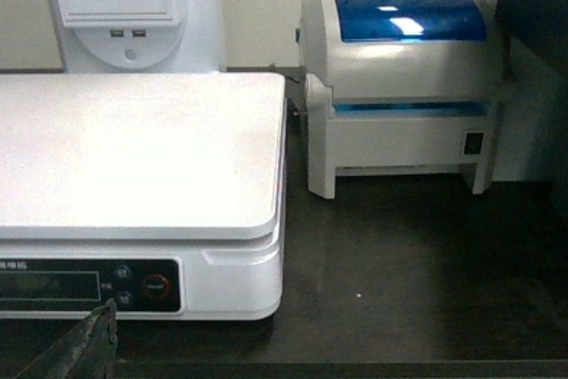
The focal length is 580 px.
Seen from the wrist camera, the printer near (x=402, y=59) is offset from the fingertips by 76 mm right.
Only counting the approach direction, the printer near (x=402, y=59) is forward of the fingertip plane by 400 mm.
